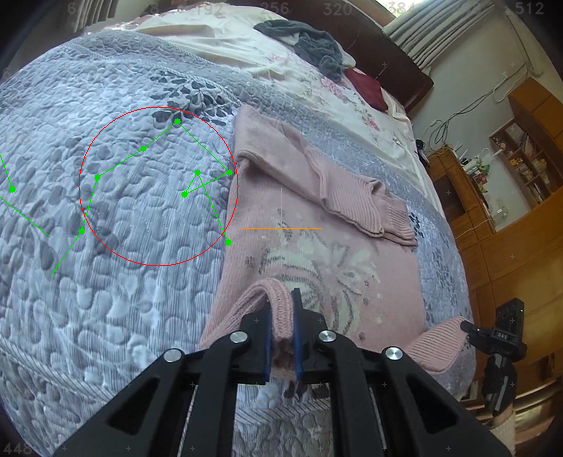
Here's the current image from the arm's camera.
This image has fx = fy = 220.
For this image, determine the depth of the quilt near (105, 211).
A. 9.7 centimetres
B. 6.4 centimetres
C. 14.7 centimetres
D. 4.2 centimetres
C
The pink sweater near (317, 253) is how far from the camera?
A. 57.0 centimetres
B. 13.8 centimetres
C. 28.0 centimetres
C
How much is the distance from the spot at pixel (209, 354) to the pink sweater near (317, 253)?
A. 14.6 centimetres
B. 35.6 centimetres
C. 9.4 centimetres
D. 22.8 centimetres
D
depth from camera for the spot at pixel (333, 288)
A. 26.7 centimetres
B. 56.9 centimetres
A
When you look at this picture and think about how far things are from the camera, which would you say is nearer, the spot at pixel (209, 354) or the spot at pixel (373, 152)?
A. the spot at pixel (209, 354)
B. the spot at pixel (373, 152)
A
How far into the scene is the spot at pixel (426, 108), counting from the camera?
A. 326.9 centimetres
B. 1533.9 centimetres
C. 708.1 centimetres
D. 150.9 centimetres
D
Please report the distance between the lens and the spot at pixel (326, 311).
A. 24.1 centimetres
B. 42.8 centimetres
A
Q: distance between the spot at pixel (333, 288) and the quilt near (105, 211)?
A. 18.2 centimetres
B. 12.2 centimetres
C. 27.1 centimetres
C
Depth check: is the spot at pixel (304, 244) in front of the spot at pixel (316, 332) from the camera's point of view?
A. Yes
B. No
B
